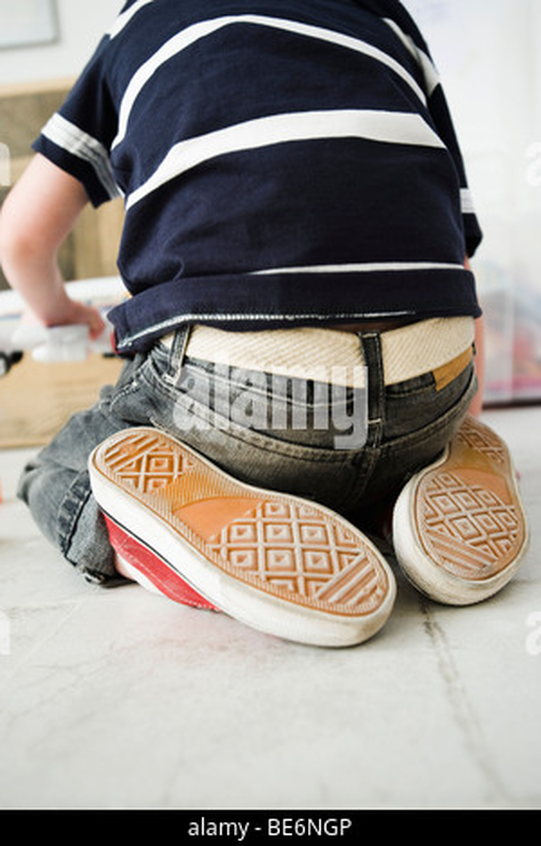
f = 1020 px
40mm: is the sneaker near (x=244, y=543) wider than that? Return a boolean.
true
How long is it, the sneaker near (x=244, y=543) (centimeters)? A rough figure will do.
19
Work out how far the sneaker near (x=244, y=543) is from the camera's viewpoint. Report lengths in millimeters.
568
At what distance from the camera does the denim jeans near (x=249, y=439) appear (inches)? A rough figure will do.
24
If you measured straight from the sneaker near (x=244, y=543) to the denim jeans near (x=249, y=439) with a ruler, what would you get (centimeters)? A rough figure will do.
7
